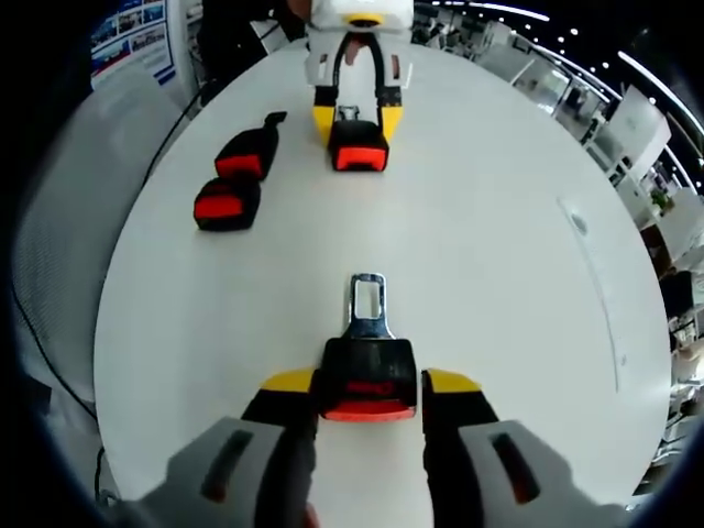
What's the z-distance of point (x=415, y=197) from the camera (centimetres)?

Point (x=415, y=197) sits about 19.8 centimetres away.

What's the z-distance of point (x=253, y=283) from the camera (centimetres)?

Point (x=253, y=283) sits about 14.7 centimetres away.

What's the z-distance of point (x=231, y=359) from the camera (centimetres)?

Point (x=231, y=359) sits about 12.3 centimetres away.

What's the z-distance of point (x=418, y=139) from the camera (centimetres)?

Point (x=418, y=139) sits about 25.0 centimetres away.

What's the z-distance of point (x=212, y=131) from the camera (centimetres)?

Point (x=212, y=131) sits about 23.8 centimetres away.

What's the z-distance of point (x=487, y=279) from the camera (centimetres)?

Point (x=487, y=279) sits about 16.7 centimetres away.

